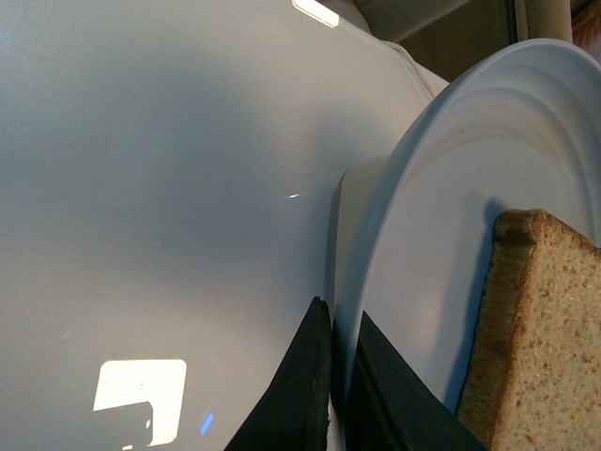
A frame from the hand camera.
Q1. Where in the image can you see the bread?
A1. 536,330

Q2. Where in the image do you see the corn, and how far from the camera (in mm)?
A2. I can't tell, because I don't see any corn.

